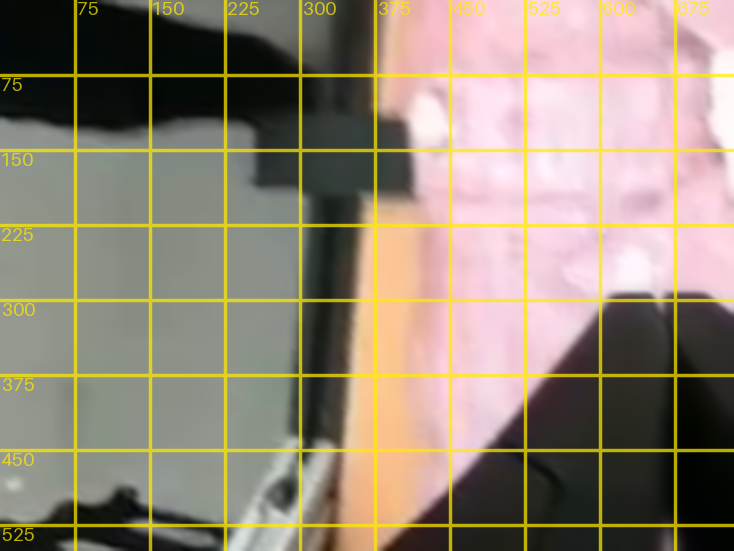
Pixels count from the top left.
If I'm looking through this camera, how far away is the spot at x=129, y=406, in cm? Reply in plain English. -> Around 132.2 cm.
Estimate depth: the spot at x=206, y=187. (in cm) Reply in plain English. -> I'd estimate 127.2 cm.
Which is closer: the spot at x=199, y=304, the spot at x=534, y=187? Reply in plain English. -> Pretty sure it's the spot at x=534, y=187.
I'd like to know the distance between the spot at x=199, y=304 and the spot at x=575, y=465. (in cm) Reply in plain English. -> About 122.0 cm.
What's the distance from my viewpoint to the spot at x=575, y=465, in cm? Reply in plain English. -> That's 7.1 cm.
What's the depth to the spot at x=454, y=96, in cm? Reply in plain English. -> Maybe 35.9 cm.
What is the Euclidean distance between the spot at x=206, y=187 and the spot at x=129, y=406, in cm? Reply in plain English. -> roughly 24.9 cm
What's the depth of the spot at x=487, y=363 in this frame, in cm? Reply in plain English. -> The depth is 35.8 cm.
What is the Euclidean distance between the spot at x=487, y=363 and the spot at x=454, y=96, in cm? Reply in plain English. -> roughly 8.1 cm
